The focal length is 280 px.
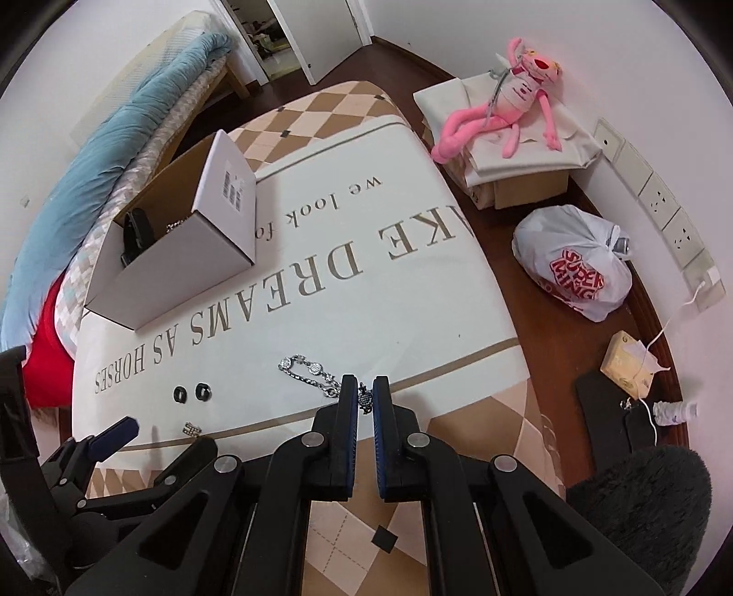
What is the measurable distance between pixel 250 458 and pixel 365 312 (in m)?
0.120

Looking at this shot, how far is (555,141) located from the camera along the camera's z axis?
43.7 cm

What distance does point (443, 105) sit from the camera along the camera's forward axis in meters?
0.589

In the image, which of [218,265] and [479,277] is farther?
[218,265]

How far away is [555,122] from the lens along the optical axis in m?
0.434

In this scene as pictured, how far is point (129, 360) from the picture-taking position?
22.0 cm

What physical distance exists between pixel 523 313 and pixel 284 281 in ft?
1.817

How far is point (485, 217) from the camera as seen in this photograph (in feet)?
2.184

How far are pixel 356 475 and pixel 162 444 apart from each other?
6.74 inches

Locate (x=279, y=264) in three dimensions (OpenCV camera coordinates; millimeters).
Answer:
(-63, -35, 200)

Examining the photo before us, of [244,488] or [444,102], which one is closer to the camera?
[244,488]

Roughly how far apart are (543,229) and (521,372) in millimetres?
522

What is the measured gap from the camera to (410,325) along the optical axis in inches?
6.24

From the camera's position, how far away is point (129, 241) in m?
0.233

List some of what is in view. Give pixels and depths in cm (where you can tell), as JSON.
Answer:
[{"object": "pink plush toy", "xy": [509, 110], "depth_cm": 48.9}, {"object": "white plastic bag", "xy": [577, 271], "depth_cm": 38.4}, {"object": "table", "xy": [412, 284], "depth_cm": 16.7}, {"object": "tissue pack", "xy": [630, 367]}]

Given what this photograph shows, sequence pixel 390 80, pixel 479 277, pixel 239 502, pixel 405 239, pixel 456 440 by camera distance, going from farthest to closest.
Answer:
pixel 390 80 → pixel 405 239 → pixel 479 277 → pixel 456 440 → pixel 239 502

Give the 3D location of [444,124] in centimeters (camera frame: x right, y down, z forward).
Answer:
(19.6, -46.1, 56.3)

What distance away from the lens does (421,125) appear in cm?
89.2
